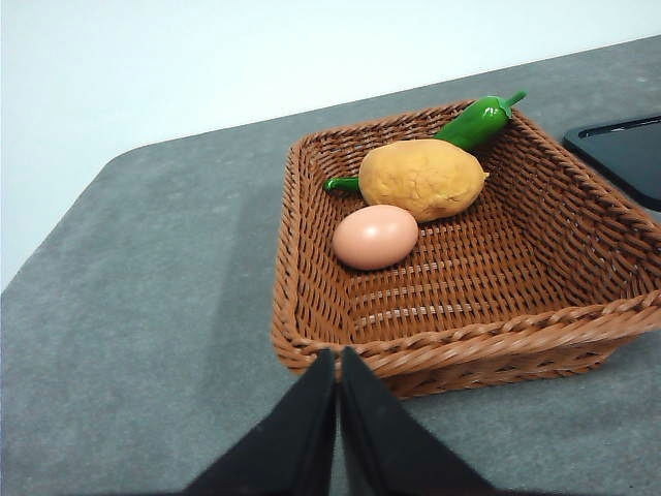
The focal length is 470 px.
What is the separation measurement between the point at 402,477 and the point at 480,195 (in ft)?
1.129

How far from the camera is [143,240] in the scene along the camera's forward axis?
451 millimetres

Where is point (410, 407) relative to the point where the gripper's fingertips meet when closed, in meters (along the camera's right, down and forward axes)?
(0.037, 0.053, 0.121)

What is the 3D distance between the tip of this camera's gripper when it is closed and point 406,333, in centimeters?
16.0

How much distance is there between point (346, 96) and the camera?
0.707 meters

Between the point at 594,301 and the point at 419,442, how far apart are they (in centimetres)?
21.7

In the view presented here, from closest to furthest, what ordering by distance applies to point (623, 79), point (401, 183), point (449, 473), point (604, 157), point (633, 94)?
point (449, 473), point (401, 183), point (604, 157), point (633, 94), point (623, 79)

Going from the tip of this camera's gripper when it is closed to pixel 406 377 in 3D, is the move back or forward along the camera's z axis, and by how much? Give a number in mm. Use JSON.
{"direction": "forward", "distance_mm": 98}

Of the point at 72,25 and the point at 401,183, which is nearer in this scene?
the point at 401,183

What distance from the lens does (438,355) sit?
193 mm

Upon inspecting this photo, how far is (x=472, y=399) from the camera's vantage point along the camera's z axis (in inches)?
9.54

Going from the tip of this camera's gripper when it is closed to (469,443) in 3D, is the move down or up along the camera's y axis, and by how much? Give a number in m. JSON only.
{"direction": "down", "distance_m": 0.063}

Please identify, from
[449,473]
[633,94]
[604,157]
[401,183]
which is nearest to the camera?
[449,473]

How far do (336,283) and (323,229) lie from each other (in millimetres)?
51

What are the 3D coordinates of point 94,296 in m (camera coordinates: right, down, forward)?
(-0.199, 0.039, 0.385)

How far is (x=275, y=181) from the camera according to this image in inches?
20.18

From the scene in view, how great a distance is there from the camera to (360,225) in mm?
311

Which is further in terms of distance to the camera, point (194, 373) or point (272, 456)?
point (194, 373)

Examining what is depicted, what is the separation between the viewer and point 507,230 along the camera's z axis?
0.341m

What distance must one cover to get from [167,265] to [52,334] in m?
0.099

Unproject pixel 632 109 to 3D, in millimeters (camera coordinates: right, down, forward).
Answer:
(316, -150, 505)

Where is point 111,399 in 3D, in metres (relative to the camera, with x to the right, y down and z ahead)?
(-0.138, 0.092, 0.287)

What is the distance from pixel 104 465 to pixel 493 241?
0.905ft

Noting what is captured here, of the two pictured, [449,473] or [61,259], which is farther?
[61,259]

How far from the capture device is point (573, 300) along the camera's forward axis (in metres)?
0.270

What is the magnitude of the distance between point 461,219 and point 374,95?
407 millimetres

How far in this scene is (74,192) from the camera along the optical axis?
0.725 m
